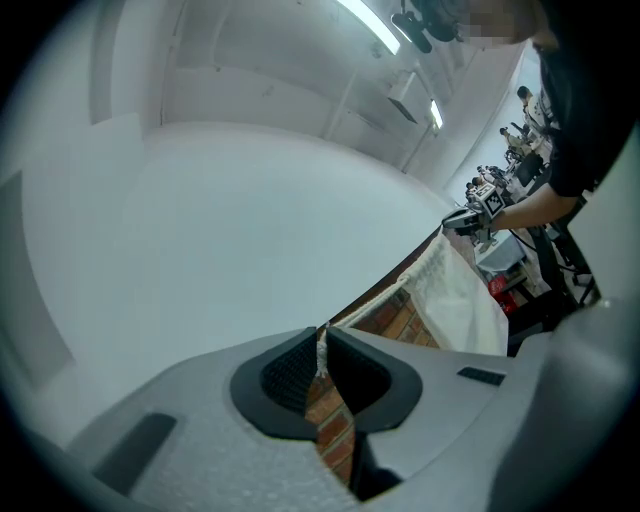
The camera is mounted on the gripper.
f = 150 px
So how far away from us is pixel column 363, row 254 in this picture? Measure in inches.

about 16.4 inches

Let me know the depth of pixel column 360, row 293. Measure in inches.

about 12.7 inches

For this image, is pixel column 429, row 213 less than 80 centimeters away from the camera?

no

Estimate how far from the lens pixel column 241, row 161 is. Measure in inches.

about 20.9 inches

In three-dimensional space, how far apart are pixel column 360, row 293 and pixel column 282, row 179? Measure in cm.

about 48.9 centimeters

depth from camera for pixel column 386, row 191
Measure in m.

about 1.004 meters

